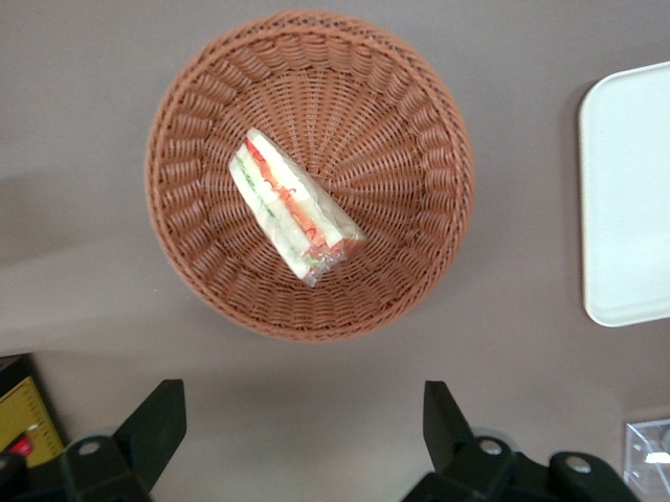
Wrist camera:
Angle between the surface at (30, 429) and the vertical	2 deg
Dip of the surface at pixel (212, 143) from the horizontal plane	0 deg
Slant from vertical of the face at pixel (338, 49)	23 deg
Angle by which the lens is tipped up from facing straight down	17 deg
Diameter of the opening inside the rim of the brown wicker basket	27.3 centimetres
